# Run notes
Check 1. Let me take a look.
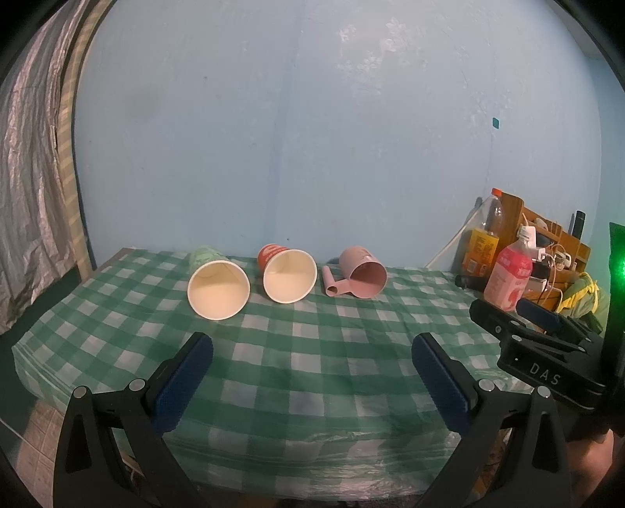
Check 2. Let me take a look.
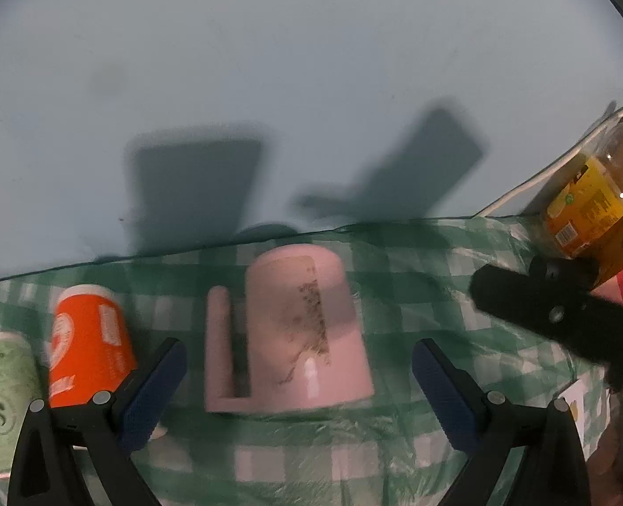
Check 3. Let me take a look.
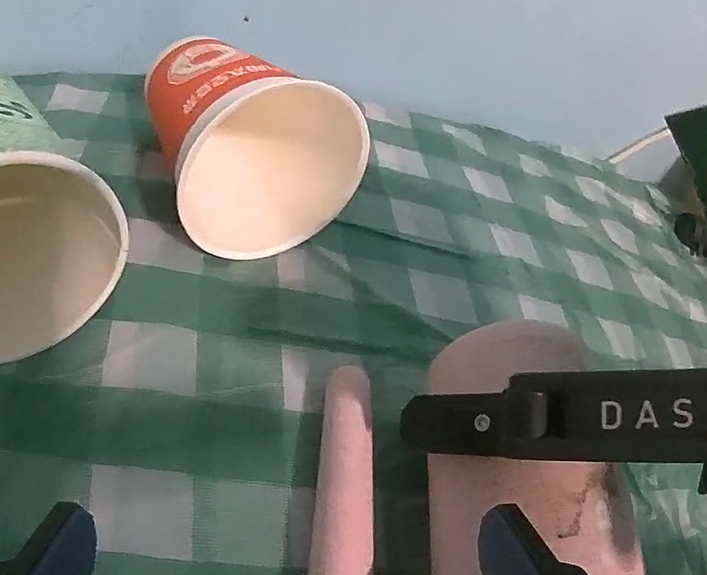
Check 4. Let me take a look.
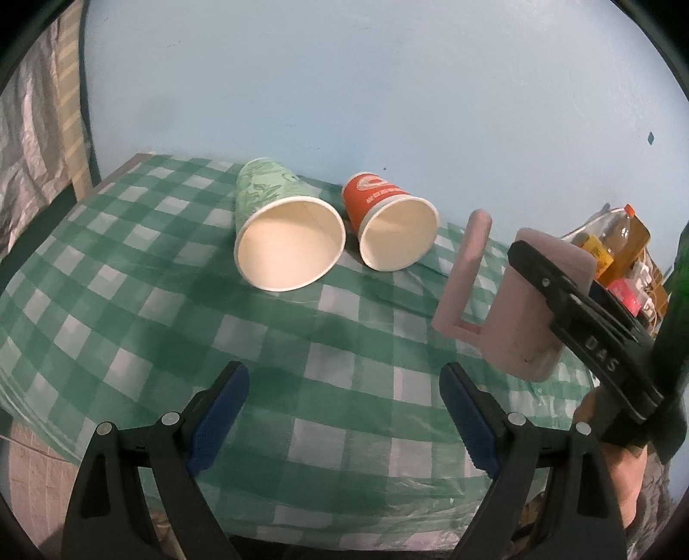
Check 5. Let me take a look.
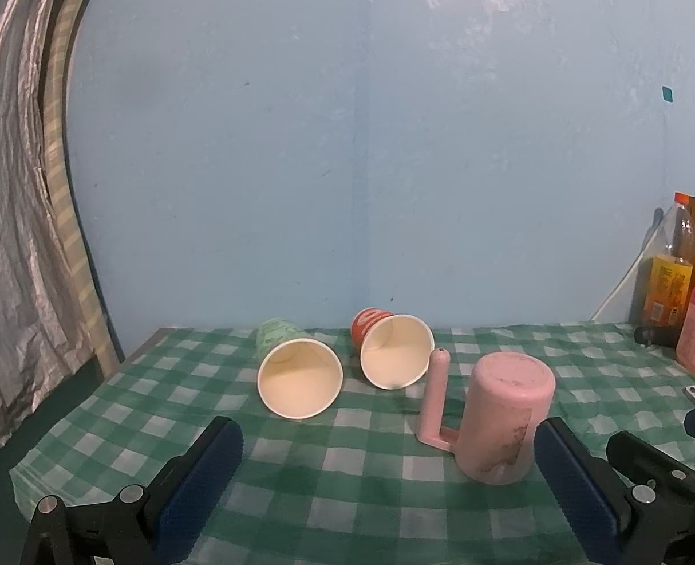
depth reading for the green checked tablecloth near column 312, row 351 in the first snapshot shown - 28.9 centimetres.
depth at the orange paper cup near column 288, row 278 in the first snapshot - 40.7 centimetres.
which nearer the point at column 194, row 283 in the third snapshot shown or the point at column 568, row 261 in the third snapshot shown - The point at column 194, row 283 in the third snapshot shown.
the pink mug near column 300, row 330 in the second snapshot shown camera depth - 13.3 centimetres.
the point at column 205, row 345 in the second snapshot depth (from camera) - 18.7 centimetres.
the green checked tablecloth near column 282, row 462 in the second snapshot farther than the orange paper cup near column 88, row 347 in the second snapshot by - 3.7 centimetres.
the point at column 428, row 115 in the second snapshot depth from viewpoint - 16.7 centimetres.
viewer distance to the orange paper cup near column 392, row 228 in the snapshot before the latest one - 28.7 centimetres.
